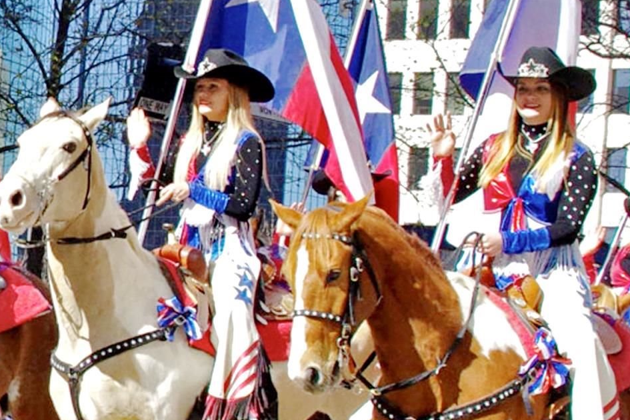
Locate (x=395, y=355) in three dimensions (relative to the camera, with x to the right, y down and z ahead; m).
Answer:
(0.40, 0.72, 11.05)

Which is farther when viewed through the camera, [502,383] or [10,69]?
[10,69]

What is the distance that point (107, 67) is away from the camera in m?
32.6

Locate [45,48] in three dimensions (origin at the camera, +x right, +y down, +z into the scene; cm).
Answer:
(-378, -227, 3132)

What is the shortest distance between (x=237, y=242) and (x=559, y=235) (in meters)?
2.84

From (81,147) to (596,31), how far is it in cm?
2063

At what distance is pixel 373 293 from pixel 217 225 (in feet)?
13.2

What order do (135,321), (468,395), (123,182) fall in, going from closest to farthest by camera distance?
(468,395) < (135,321) < (123,182)

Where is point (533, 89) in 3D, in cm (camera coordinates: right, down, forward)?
(127, -70, 1305)

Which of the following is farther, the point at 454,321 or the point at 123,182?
the point at 123,182

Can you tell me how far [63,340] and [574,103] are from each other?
4.20 meters

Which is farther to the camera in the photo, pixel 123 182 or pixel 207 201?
pixel 123 182

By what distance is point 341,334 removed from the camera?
33.1ft

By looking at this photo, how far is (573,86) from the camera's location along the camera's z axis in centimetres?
1307

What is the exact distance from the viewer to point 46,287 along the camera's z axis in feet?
56.5

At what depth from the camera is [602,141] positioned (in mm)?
63252

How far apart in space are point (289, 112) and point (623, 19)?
14.7 meters

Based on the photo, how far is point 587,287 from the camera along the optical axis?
12.7 meters

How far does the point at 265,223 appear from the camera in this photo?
23740mm

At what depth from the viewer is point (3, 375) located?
1609 cm

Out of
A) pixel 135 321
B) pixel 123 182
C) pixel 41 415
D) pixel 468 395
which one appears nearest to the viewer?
pixel 468 395

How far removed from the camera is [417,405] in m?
11.1

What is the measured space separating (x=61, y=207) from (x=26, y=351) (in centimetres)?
403
